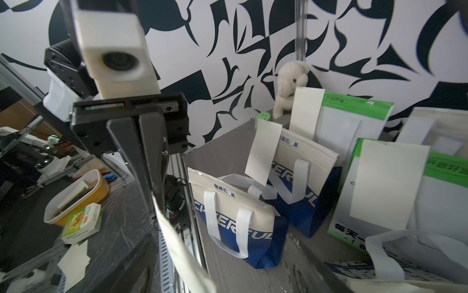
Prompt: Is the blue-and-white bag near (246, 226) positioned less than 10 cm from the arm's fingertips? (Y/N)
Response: N.

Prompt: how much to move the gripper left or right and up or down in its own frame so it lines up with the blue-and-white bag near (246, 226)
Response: Right 3.6 cm; down 16.3 cm.

